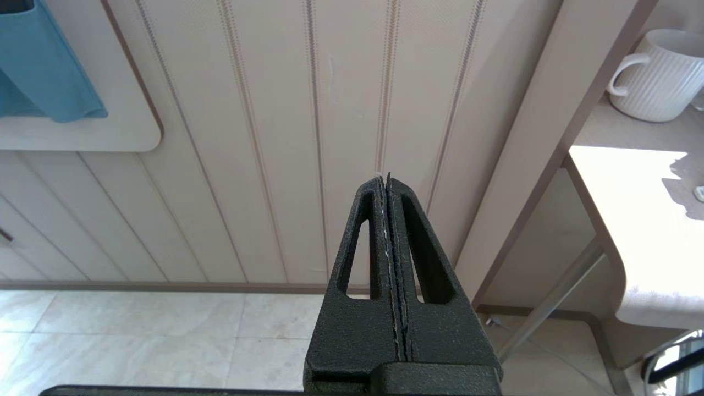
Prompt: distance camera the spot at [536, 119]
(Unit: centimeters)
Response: 53.0 centimeters

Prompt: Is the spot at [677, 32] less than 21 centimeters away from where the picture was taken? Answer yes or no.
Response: no

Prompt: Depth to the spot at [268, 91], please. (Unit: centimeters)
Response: 60.9 centimeters

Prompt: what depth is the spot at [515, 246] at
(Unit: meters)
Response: 0.851 meters

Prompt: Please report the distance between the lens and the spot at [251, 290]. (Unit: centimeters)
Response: 108.1 centimeters

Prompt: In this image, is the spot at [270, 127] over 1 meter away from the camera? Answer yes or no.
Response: no

